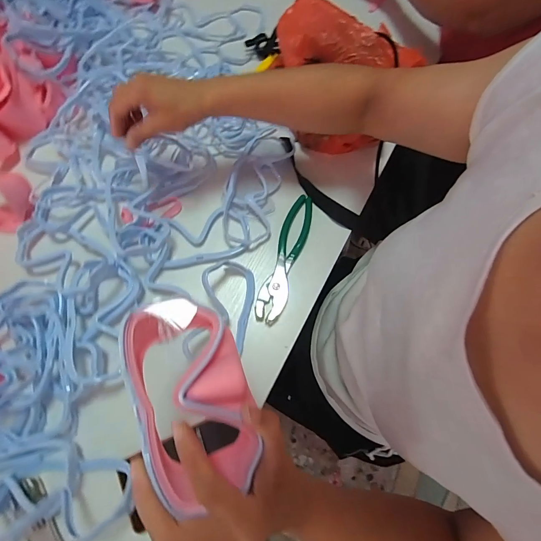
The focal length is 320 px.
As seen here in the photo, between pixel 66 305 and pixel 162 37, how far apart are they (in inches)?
20.01

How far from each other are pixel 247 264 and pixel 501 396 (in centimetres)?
33.5

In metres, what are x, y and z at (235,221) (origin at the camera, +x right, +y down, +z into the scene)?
(-0.052, -0.074, 0.475)

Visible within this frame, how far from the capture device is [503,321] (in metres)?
0.18

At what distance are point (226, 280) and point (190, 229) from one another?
97 millimetres

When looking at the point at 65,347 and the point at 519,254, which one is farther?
the point at 65,347

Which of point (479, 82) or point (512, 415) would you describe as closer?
point (512, 415)

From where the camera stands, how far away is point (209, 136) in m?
0.52

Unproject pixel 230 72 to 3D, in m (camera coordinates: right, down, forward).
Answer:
(-0.070, -0.347, 0.552)

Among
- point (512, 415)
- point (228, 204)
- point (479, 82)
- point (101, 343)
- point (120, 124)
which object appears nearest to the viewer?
point (512, 415)

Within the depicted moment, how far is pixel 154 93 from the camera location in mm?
354

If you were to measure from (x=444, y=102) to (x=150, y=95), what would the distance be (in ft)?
1.00

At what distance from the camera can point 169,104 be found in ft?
1.17

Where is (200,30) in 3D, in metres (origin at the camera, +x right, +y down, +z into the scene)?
(-0.131, -0.453, 0.596)

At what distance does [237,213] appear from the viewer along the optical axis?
47.6 cm

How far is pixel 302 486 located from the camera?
261mm

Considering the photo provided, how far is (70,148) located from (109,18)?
251 millimetres

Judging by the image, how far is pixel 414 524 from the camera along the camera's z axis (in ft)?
0.94

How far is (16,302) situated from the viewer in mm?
395

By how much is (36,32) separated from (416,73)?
21.76 inches

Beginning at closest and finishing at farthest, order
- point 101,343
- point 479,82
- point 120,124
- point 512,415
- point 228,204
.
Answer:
1. point 512,415
2. point 479,82
3. point 120,124
4. point 101,343
5. point 228,204

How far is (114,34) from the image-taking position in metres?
0.53
